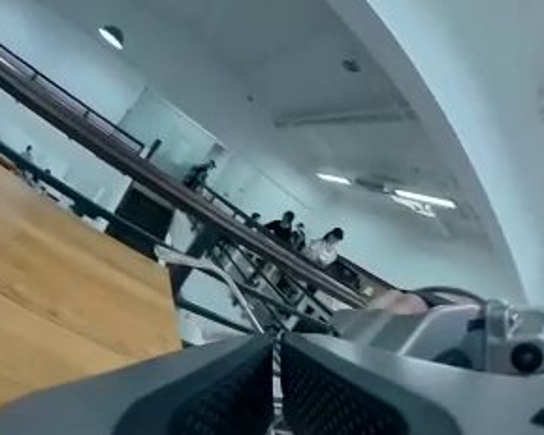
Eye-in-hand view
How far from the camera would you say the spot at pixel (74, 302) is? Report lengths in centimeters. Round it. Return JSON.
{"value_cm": 43}
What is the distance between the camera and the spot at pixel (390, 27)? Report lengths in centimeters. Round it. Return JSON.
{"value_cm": 115}
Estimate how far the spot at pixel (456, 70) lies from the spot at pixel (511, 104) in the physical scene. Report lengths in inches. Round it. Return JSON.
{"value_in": 36}
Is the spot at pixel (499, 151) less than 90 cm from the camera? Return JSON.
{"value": false}
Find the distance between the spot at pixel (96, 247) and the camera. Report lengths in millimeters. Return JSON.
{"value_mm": 672}
